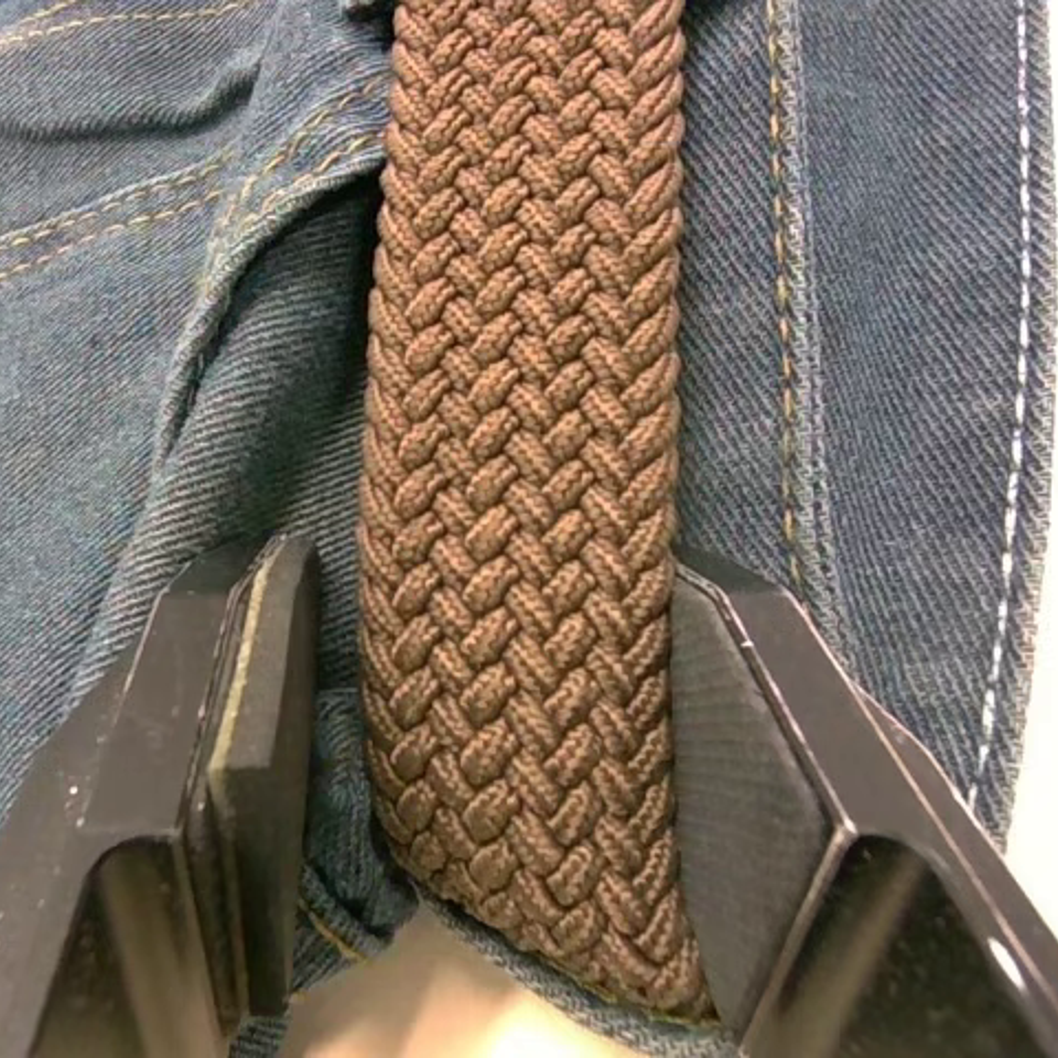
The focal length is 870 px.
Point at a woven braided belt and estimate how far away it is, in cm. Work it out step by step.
Pixel: (516, 527)
Opposite edges: (363, 514), (673, 505)
Span in the image = √((673 - 363)² + (514 - 505)²) = 310 px
Physical span ≈ 2.9 cm
Depth = focal length × physical span / span in the image = 870 × 2.9 / 310 = 8.1 cm
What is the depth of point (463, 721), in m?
0.078
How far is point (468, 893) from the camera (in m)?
0.078
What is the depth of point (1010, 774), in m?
0.085
